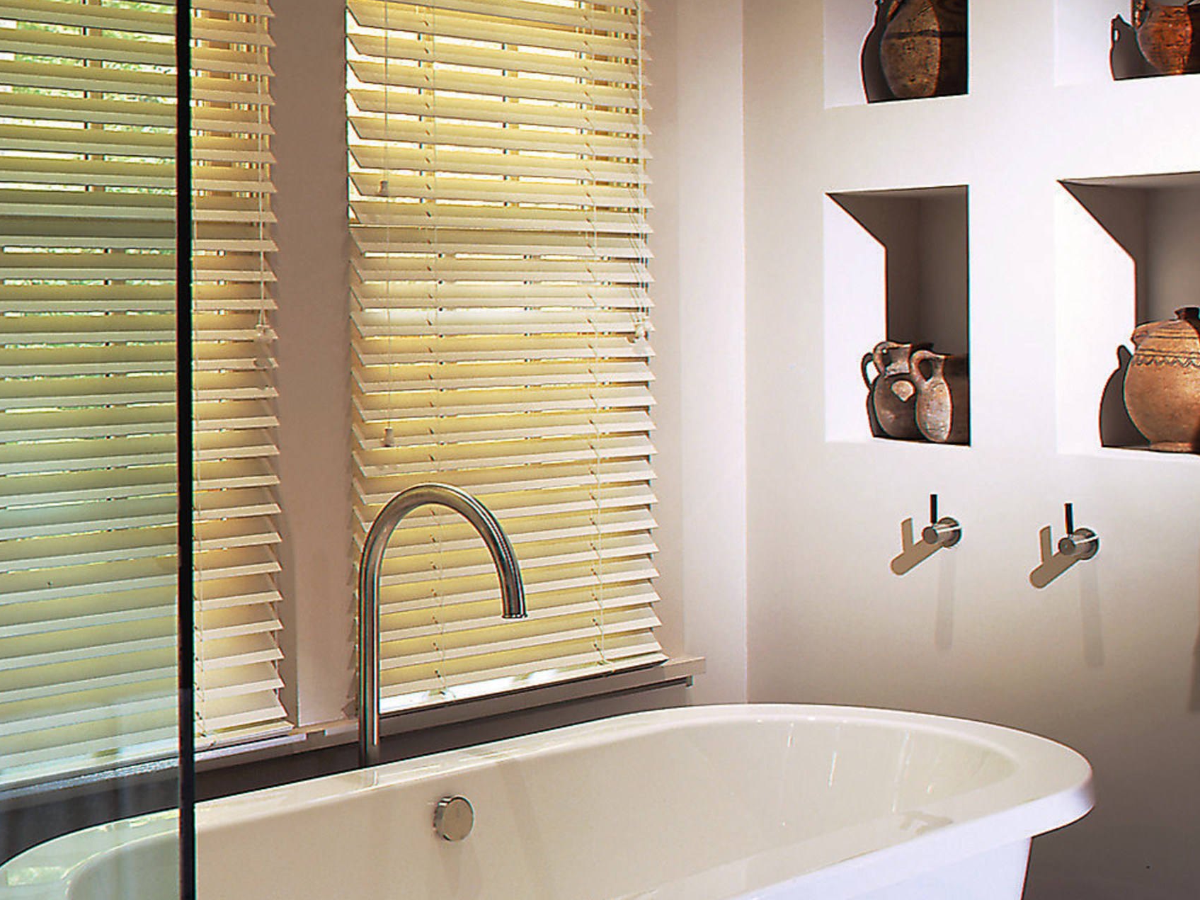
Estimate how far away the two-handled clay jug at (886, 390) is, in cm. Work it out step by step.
Edge pixels: (885, 339), (899, 440)
Real size ≈ 21.2 cm
Size in the image = sqrt((899 - 885)^2 + (440 - 339)^2) = 102 px
Focal length ≈ 1950 px
Distance from the camera = focal length * real size / size in the image = 1950 * 21.2 / 102 = 405.3 cm
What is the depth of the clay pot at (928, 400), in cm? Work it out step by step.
Edge pixels: (928, 347), (936, 442)
Real size ≈ 19.4 cm
Size in the image = sqrt((936 - 928)^2 + (442 - 347)^2) = 95 px
Distance from the camera = focal length * real size / size in the image = 1950 * 19.4 / 95 = 398.2 cm
